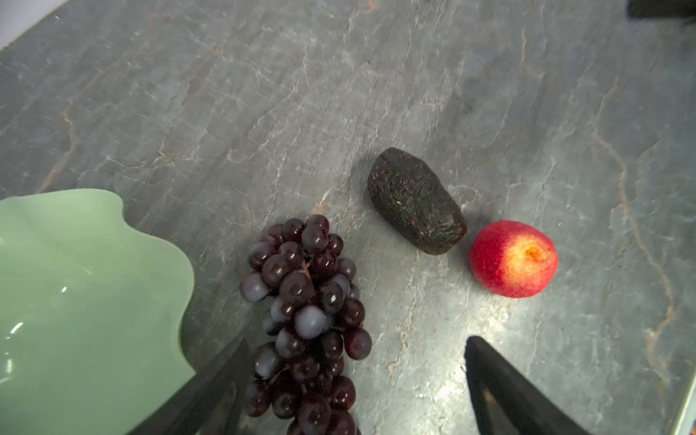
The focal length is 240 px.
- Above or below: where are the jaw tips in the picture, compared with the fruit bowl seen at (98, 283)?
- Below
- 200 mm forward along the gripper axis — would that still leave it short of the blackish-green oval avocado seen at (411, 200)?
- Nope
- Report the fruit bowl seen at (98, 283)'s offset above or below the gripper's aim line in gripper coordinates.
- Down by 4.8 cm
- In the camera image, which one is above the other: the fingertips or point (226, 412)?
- The fingertips
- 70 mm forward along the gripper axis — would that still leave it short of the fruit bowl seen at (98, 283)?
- Yep
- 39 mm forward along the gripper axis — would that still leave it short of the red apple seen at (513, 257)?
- Yep
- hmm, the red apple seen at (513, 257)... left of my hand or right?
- Right
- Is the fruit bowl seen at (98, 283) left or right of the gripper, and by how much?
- Left by 20.4 cm
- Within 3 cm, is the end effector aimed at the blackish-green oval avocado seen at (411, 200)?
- Nope
